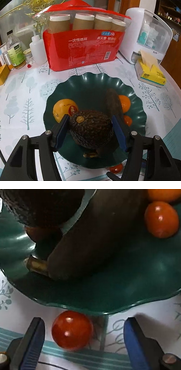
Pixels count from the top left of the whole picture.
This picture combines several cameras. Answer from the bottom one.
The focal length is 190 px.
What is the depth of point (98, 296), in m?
0.126
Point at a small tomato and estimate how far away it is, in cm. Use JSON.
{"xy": [161, 220], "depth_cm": 12.9}
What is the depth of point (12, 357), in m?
0.079
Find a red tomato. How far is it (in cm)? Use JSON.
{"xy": [72, 330], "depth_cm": 11.3}
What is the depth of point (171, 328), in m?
0.116
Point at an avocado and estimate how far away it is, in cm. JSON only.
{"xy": [39, 198], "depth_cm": 10.3}
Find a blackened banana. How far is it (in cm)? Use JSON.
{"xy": [102, 207], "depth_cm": 12.1}
